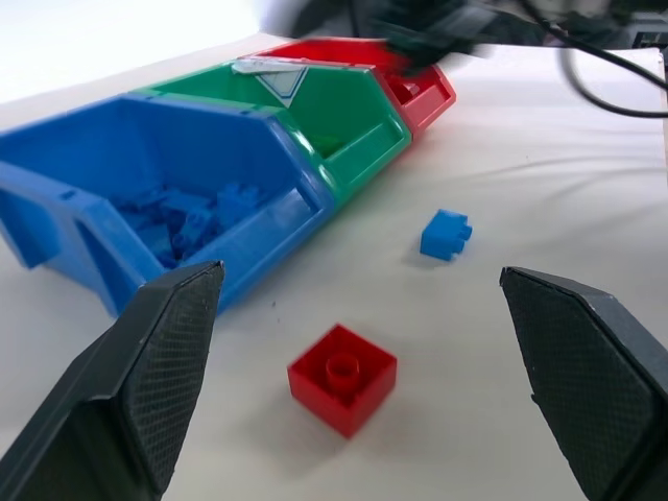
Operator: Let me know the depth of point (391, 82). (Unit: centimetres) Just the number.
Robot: 40.5
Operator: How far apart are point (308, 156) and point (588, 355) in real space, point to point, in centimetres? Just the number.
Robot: 19.9
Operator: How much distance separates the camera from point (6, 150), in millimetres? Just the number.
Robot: 232
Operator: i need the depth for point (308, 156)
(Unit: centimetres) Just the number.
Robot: 24.4
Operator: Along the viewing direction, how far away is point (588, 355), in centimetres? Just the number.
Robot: 7.0
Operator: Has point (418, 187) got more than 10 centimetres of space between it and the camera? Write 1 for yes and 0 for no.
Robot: 1
